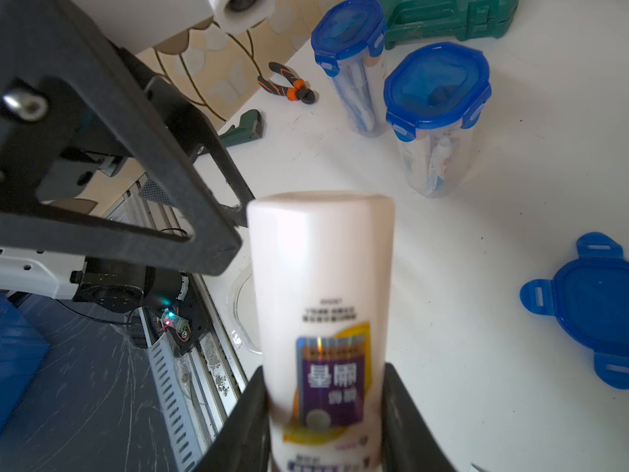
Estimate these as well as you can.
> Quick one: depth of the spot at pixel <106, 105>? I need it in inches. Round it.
3 in
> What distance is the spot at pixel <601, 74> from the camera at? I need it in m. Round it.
0.31 m
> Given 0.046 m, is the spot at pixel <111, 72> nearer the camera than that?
nope
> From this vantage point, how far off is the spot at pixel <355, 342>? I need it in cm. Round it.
6 cm
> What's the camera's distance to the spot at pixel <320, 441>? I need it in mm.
66 mm
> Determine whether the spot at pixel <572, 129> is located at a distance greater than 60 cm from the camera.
nope
